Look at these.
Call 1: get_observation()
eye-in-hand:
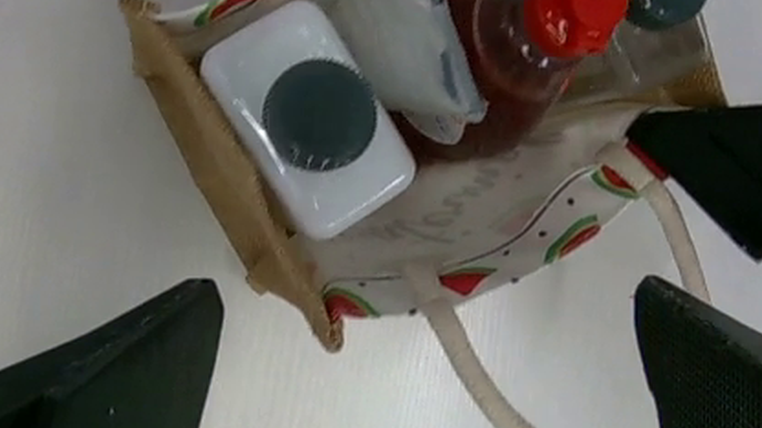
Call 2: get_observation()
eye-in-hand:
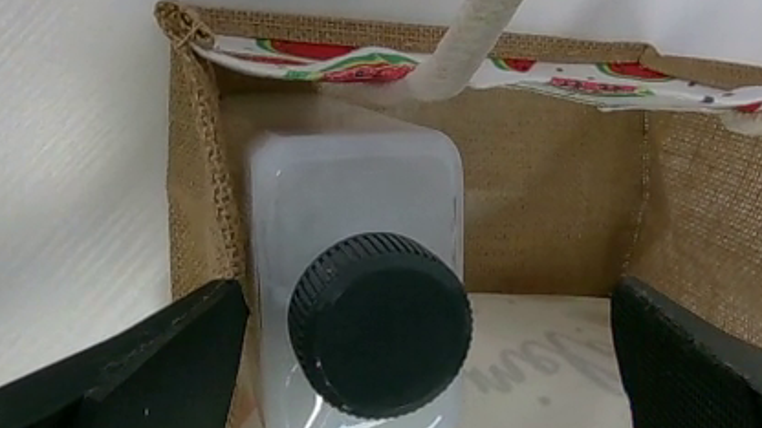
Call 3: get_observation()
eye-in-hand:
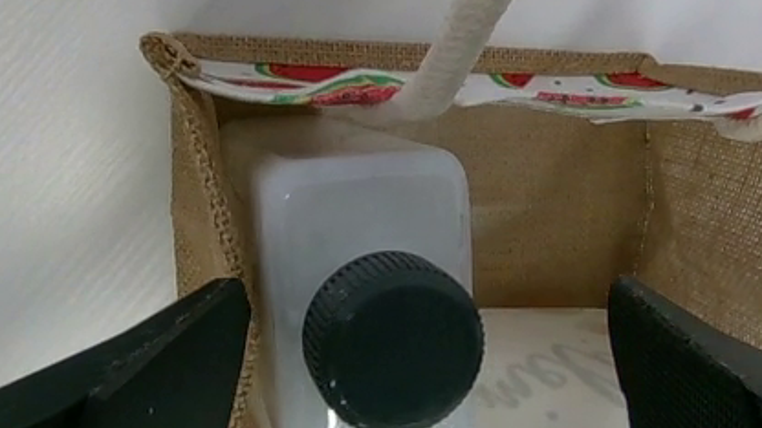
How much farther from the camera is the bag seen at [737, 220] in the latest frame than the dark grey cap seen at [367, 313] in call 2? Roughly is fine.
0.12 m
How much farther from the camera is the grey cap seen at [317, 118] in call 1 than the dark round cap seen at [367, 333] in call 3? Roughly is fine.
0.09 m
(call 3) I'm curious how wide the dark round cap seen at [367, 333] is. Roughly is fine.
0.03 m
